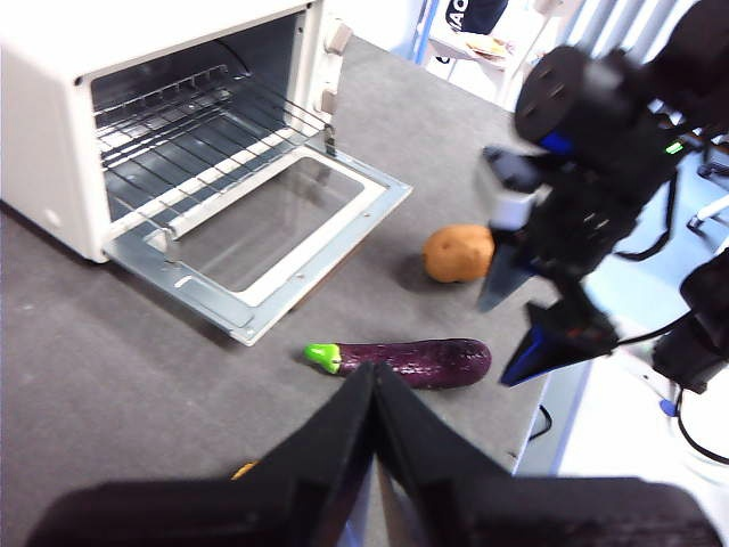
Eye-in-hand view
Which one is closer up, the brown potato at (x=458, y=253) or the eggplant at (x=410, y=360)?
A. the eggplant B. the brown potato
A. the eggplant

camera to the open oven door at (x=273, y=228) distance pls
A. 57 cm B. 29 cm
A. 57 cm

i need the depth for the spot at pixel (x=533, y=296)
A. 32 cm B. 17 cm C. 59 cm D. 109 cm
C. 59 cm

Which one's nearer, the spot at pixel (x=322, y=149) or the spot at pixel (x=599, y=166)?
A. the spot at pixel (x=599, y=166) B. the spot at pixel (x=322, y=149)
A. the spot at pixel (x=599, y=166)

